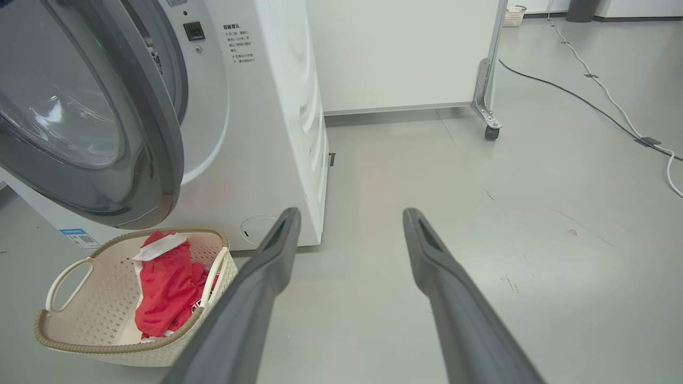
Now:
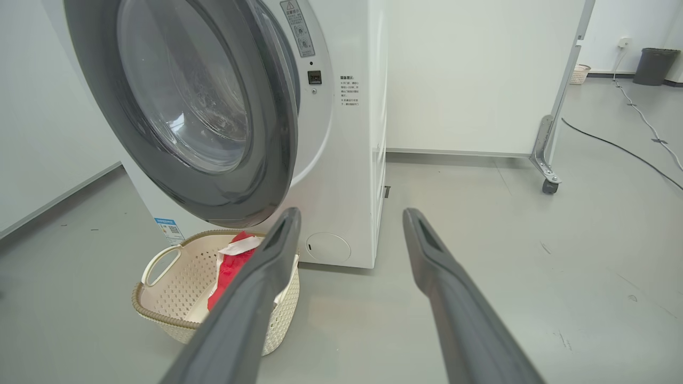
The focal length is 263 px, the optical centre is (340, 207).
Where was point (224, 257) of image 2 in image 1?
[142, 263]
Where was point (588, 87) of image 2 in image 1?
[525, 28]
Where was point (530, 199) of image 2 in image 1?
[474, 148]
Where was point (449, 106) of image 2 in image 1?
[384, 57]
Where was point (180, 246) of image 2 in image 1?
[90, 258]
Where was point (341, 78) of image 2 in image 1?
[225, 27]
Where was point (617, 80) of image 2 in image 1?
[551, 19]
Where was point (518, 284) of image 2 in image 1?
[466, 237]
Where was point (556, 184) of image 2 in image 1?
[497, 130]
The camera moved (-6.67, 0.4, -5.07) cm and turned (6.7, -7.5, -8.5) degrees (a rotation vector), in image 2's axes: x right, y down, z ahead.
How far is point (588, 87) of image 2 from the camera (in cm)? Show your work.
Same point in image 1: (525, 28)
Lens distortion: too large to triangulate
Depth ≈ 217.1 cm
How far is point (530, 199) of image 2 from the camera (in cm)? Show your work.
Same point in image 1: (474, 148)
Lens distortion: small
Without the rotation = (474, 148) rotated by (-6.7, 7.5, 8.5) degrees = (524, 200)
Parallax in x = 524 - 530 = -6 px, too small to triangulate
Depth ≈ 89.1 cm
